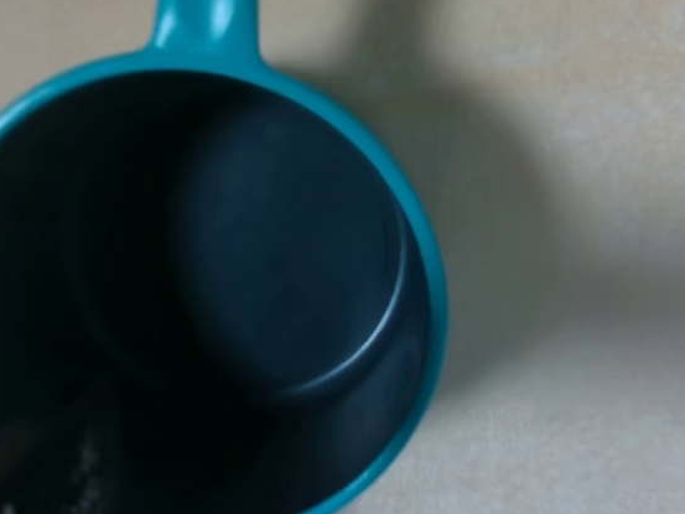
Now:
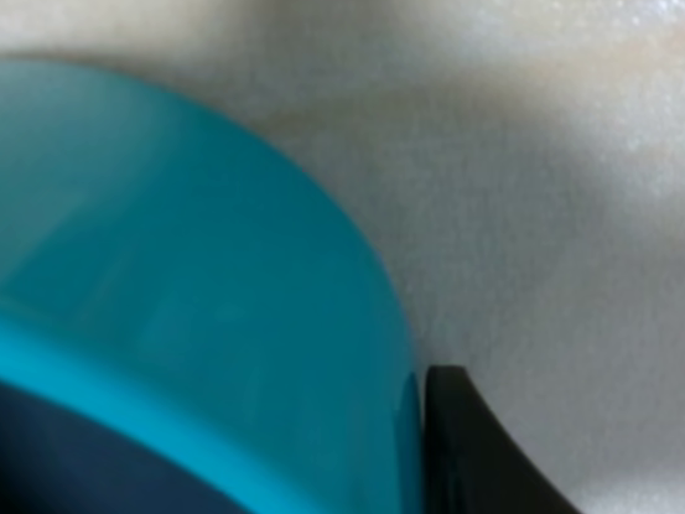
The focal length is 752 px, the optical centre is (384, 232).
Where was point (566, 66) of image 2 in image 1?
[469, 94]
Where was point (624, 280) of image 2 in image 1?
[508, 215]
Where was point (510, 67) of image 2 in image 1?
[442, 94]
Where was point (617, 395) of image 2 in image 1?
[510, 289]
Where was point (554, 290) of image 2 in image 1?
[470, 220]
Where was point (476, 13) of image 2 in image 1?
[424, 67]
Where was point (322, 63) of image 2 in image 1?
[349, 90]
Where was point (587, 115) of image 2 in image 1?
[481, 120]
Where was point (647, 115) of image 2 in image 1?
[512, 121]
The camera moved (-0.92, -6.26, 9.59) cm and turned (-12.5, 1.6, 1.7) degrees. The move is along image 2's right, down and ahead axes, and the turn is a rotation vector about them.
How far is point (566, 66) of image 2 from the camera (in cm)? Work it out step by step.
In image 1: (469, 94)
Lens distortion: small
With the camera's turn undone = (469, 94) rotated by (12.5, -1.6, -1.7) degrees = (446, -87)
Parallax in y = -87 - 66 = -153 px
Pixels from centre = -87 - 232 = -319 px
Depth = (focal length * move down - pixels from centre * move ahead) / parallax = (752 * (-6.26) - (-319) * 9.59) / (-153) = (-4707.52 - (-3059.21)) / (-153) = -1648.31 / (-153) = 10.8 cm
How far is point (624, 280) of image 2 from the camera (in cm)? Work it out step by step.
In image 1: (508, 215)
Lens distortion: small
With the camera's turn undone = (508, 215) rotated by (12.5, -1.6, -1.7) degrees = (487, 44)
Parallax in y = 44 - 280 = -236 px
Pixels from centre = 44 - 232 = -188 px
Depth = (focal length * move down - pixels from centre * move ahead) / parallax = (752 * (-6.26) - (-188) * 9.59) / (-236) = (-4707.52 - (-1802.92)) / (-236) = -2904.6 / (-236) = 12.3 cm
